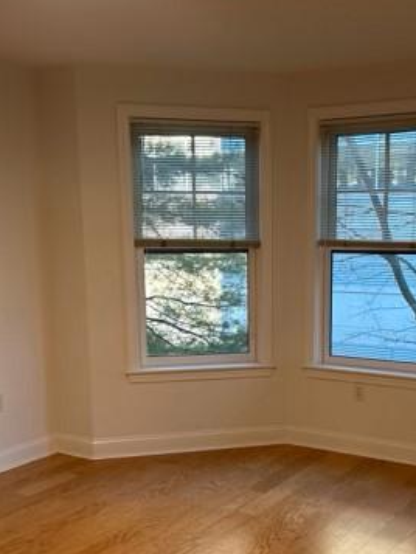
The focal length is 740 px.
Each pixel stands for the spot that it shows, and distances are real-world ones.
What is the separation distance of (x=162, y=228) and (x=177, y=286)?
1.22 ft

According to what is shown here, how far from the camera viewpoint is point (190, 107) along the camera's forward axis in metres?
4.55

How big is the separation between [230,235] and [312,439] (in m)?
1.43

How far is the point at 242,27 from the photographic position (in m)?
3.54

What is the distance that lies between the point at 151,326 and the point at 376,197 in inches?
63.6

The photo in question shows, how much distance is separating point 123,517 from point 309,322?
175 centimetres

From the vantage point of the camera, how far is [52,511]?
3.78m

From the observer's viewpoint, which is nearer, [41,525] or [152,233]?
[41,525]

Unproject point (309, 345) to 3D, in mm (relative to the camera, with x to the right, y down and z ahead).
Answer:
(655, 440, 4692)

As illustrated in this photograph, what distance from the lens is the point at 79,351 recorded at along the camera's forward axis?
4622 millimetres

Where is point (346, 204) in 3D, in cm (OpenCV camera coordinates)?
(86, -45, 455)

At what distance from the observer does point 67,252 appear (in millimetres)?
4611

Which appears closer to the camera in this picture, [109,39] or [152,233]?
[109,39]

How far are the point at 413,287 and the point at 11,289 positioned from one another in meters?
2.41

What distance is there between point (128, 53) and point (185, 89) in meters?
0.50

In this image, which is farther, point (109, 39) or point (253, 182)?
point (253, 182)

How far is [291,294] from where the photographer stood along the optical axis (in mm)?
4710

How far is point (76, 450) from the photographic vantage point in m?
4.68

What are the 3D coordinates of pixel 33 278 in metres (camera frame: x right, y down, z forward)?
(-1.07, 0.02, 4.65)

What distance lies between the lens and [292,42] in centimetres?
381

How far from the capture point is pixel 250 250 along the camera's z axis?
15.5 ft
